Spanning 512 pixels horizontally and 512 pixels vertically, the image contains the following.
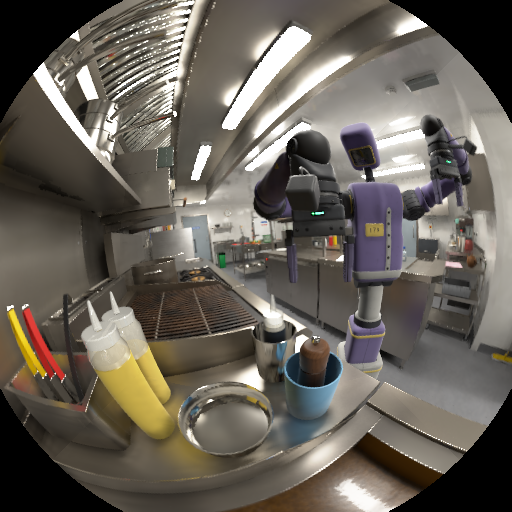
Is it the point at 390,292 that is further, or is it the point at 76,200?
the point at 390,292

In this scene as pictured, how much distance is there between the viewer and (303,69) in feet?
1.941

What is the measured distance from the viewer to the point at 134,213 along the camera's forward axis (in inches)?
32.88

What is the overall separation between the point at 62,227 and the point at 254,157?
246.2 cm

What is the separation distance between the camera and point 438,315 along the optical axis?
1.217m

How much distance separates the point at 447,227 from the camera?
2115mm

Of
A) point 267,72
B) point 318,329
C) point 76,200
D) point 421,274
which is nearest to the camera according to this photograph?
point 76,200

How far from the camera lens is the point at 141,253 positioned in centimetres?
141.6

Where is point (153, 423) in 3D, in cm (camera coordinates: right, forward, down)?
(-16.8, 15.2, 27.5)

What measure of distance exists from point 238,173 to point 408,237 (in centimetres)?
434.1

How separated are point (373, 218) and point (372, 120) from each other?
67.62 inches

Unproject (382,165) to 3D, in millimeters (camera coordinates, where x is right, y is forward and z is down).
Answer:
(2385, 2346, -1706)

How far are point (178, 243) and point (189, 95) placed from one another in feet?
6.812

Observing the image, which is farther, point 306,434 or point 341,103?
point 341,103

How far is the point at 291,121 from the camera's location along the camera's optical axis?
1.392m

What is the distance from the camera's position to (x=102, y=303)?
449mm

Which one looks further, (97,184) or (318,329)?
(318,329)

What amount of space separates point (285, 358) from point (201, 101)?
1.657m

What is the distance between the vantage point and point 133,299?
699mm

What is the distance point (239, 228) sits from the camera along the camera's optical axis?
696.2cm

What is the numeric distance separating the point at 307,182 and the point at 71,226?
34.90 inches

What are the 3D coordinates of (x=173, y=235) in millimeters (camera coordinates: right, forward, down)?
(-1274, 2463, -317)

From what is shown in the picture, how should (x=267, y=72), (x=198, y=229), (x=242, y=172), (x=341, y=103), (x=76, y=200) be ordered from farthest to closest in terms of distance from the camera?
(x=198, y=229)
(x=242, y=172)
(x=341, y=103)
(x=267, y=72)
(x=76, y=200)
